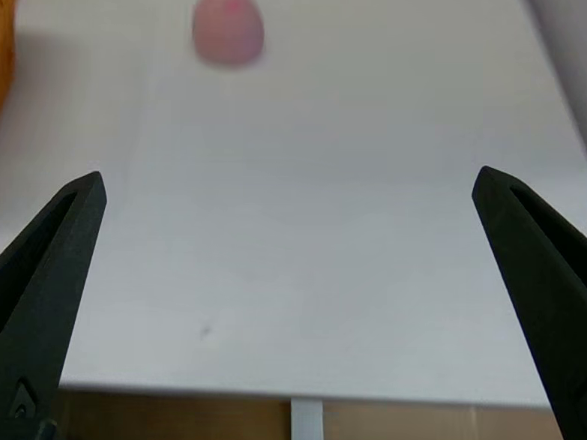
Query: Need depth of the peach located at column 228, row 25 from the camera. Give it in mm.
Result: 368
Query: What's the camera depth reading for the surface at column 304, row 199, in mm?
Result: 345
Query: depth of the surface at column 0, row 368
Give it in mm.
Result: 67
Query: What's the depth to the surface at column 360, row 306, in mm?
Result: 308
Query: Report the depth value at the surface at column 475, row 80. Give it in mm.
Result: 443
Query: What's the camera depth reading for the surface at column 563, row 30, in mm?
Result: 482
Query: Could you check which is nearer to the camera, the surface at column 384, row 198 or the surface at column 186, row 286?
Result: surface at column 186, row 286
